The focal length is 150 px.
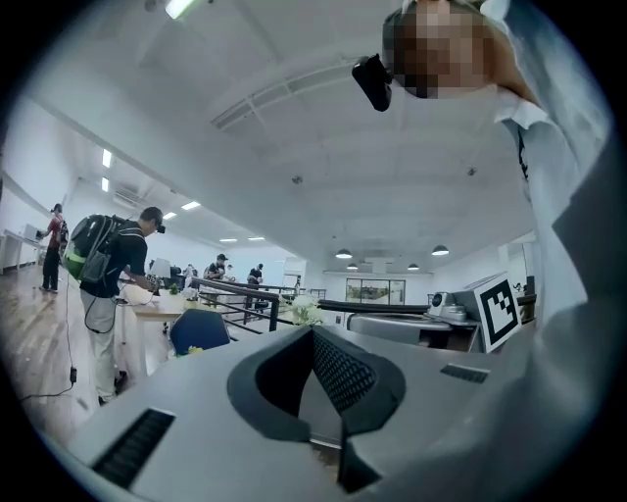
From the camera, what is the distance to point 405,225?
472.0 centimetres

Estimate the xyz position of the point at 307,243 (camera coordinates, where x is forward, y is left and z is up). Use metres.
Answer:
(5.402, 0.287, 0.305)

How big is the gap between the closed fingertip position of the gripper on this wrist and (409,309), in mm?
1149

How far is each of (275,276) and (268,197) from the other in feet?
11.108

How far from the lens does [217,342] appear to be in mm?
869

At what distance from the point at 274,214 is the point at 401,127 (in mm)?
3236

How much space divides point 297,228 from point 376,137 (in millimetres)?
3270

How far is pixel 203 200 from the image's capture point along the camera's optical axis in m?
1.941

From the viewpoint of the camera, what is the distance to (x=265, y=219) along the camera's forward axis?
335.7 cm

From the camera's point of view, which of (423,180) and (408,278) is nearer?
(423,180)

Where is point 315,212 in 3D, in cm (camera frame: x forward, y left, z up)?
(487.7, -3.4, 134.0)

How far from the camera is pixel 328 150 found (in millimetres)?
2548

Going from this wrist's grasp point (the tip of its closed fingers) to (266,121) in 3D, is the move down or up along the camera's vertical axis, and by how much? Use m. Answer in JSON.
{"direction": "up", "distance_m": 2.231}

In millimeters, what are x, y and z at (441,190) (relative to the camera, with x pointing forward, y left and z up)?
(2951, -3246, 1577)

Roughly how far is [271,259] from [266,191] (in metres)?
3.319

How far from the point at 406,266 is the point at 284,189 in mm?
5957

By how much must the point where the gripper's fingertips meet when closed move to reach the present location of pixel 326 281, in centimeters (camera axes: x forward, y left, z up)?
(668.4, -54.2, -134.8)

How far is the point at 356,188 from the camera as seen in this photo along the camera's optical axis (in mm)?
3570

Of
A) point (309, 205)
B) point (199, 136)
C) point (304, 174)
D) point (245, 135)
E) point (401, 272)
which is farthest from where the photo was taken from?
point (401, 272)

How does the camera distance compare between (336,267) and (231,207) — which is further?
(336,267)

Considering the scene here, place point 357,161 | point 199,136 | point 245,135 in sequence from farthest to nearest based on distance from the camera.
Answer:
point 357,161 → point 245,135 → point 199,136

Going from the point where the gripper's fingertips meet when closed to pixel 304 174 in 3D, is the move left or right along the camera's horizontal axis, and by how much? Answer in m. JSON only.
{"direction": "left", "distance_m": 0.261}

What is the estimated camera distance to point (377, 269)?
6.238 m

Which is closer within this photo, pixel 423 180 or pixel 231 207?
pixel 231 207

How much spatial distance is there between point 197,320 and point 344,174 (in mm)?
3584

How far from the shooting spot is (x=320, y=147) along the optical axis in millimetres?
2486

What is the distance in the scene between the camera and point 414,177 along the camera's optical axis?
9.321 feet
